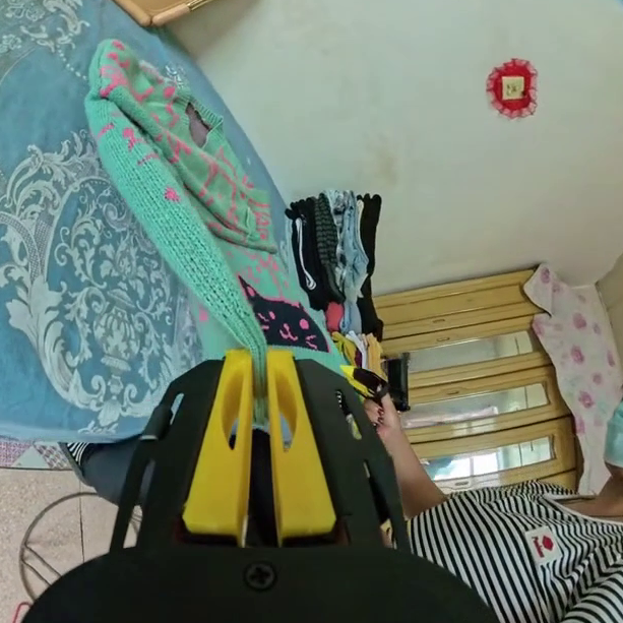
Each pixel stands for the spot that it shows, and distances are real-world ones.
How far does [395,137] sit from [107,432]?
1.780m

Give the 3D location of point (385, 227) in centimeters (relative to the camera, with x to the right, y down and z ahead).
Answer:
(56.0, -63.3, 209.9)

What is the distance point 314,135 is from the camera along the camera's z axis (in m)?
1.381

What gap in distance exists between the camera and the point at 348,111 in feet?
4.182

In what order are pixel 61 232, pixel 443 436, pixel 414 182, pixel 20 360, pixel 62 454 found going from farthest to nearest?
pixel 443 436 → pixel 414 182 → pixel 62 454 → pixel 61 232 → pixel 20 360

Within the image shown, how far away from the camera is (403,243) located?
2284 millimetres

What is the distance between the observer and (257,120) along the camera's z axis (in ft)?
4.095

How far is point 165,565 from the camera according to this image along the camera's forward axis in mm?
36

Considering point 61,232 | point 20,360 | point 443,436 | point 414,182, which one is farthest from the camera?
point 443,436

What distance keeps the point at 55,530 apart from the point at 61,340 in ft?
3.350

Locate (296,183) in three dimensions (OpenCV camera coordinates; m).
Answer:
(-0.069, -0.766, 1.640)

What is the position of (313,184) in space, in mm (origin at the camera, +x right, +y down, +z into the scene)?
(32, -768, 1668)

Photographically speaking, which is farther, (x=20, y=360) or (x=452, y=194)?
(x=452, y=194)

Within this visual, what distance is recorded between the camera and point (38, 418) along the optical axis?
0.818 feet

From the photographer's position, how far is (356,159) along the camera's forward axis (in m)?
1.548

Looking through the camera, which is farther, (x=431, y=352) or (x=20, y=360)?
(x=431, y=352)

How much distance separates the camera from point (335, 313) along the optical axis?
2094mm

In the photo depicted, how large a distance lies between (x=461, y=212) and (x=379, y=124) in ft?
3.263

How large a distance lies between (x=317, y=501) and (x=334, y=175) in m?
1.796

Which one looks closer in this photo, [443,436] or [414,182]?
[414,182]

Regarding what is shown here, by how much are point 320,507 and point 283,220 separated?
64.75 inches

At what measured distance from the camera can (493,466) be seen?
7.043 feet

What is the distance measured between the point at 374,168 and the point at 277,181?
0.574 m
